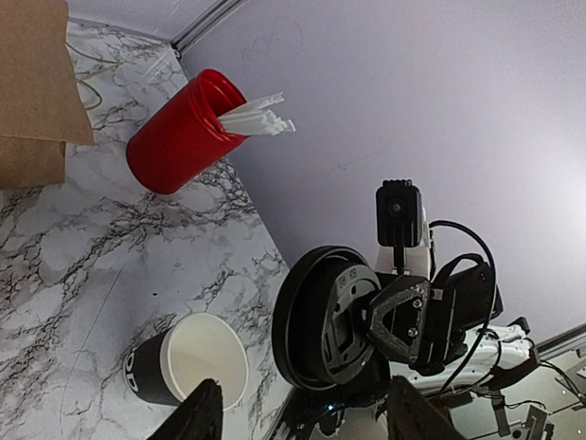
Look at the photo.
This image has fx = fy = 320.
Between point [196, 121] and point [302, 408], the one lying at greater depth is point [302, 408].
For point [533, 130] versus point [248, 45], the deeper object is point [248, 45].
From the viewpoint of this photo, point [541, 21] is 405 millimeters away.
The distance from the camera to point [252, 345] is 449 millimeters.
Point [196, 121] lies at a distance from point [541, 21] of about 651 millimeters.
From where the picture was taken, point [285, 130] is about 339 millimeters away.
